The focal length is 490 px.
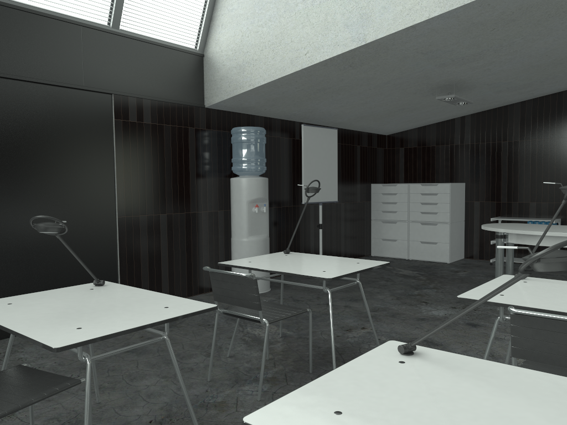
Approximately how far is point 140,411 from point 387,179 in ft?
21.3

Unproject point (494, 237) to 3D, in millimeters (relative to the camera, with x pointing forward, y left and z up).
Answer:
(7265, -3117, -373)

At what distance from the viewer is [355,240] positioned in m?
7.61

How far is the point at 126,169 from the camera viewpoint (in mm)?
4487

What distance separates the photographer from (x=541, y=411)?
1.10 metres

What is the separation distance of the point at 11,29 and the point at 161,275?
8.03ft

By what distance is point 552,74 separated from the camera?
570cm

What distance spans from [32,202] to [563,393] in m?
3.81

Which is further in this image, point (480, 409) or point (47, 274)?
point (47, 274)

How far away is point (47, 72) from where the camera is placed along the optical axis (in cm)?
393

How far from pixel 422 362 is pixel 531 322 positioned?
0.68 metres

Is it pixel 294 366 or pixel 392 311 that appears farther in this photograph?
pixel 392 311

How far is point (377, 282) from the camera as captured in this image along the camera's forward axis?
5793 millimetres

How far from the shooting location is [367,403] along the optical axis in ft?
3.78

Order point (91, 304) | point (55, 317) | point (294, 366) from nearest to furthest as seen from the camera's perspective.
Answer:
1. point (55, 317)
2. point (91, 304)
3. point (294, 366)

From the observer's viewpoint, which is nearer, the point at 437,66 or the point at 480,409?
the point at 480,409

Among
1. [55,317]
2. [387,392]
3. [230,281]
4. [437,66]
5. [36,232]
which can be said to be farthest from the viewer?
[437,66]

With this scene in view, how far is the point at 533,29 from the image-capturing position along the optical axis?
413cm

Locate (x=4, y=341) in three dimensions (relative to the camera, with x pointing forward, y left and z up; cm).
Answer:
(372, 211, -98)

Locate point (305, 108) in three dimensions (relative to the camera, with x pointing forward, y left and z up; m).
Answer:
(5.78, -0.26, 1.23)

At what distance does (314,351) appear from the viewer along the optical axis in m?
3.43

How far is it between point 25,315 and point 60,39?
2867 millimetres

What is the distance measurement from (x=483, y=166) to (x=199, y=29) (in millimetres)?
4602
